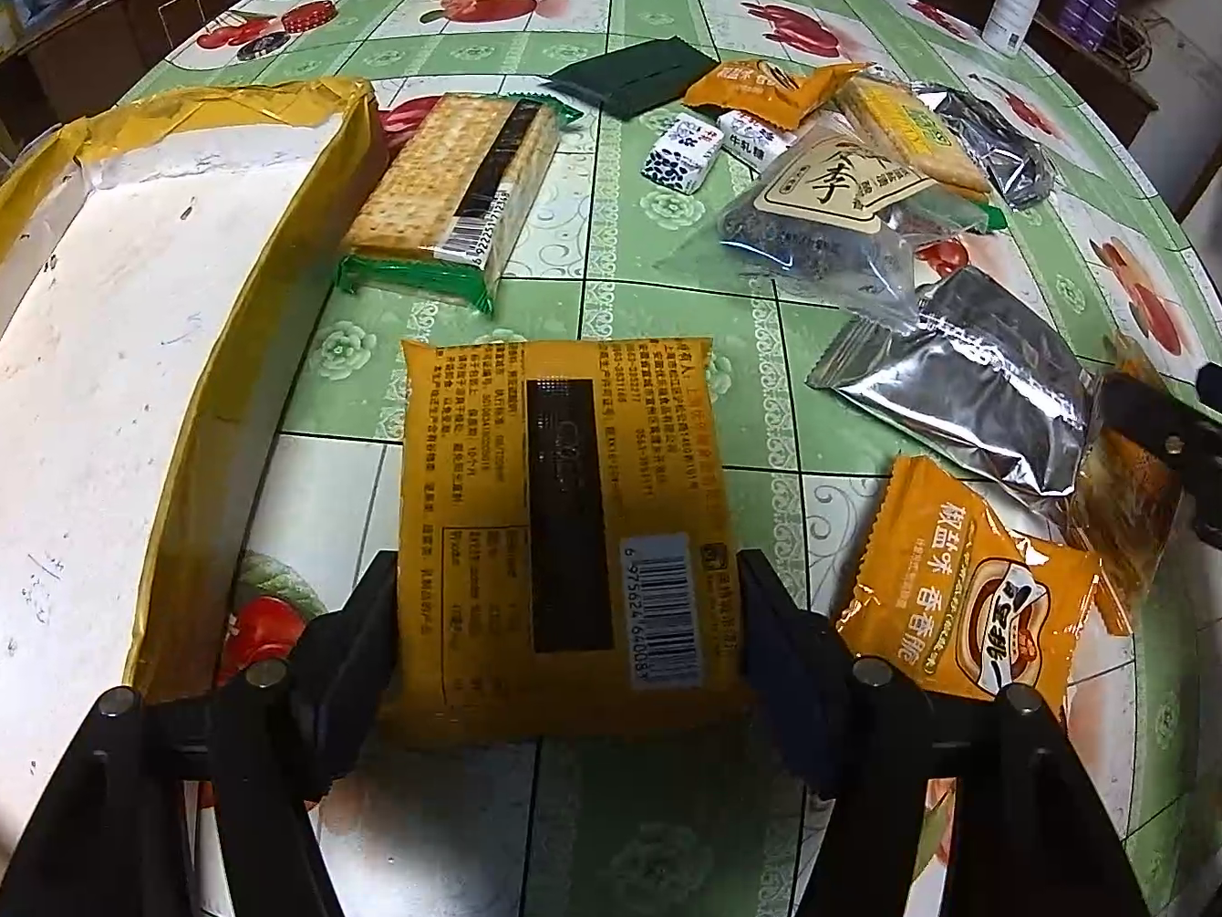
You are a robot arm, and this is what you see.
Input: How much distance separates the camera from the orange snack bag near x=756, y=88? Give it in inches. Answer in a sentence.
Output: From the viewpoint of this photo, the orange snack bag near x=756, y=88 is 7.5 in away.
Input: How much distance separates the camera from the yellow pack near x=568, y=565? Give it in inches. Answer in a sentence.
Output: From the viewpoint of this photo, the yellow pack near x=568, y=565 is 4.0 in away.
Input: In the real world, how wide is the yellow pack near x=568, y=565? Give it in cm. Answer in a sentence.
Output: The yellow pack near x=568, y=565 is approximately 6.5 cm in width.
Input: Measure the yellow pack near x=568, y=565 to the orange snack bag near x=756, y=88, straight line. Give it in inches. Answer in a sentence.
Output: The distance separating the yellow pack near x=568, y=565 and the orange snack bag near x=756, y=88 is roughly 7.7 in.
